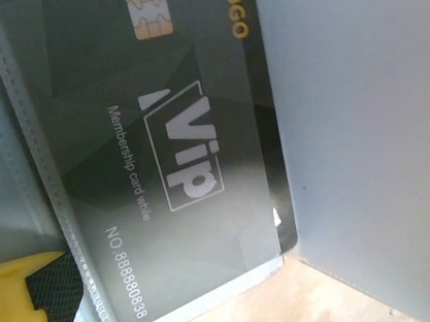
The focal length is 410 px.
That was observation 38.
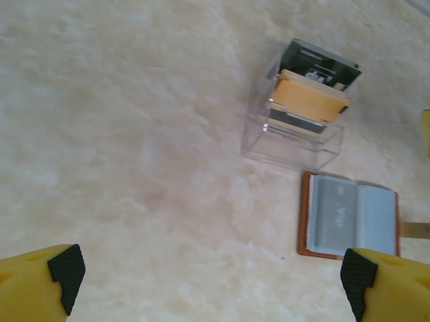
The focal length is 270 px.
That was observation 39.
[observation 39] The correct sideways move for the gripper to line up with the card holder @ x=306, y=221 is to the right.
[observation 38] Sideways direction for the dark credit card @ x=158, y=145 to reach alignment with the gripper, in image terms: right.
